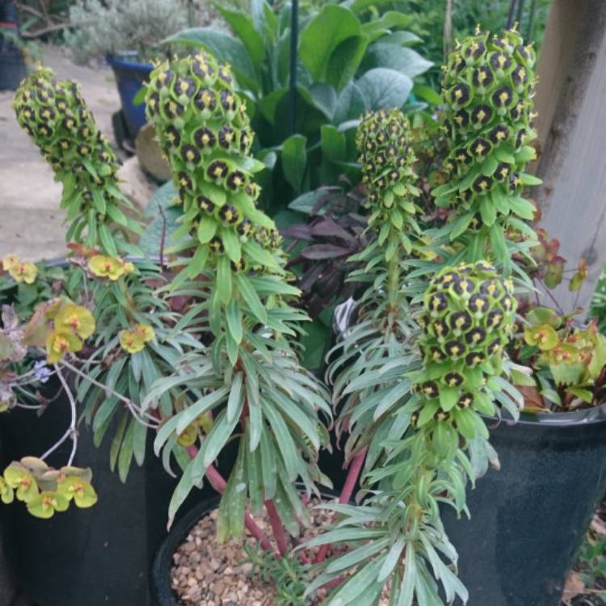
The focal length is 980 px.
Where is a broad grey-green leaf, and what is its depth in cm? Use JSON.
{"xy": [385, 88], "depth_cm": 153.8}
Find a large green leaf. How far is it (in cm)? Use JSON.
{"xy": [220, 51], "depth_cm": 163.1}
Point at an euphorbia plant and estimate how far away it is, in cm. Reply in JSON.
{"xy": [235, 311], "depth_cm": 90.4}
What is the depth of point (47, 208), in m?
1.931
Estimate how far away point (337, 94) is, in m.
1.579
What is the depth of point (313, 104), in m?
1.539
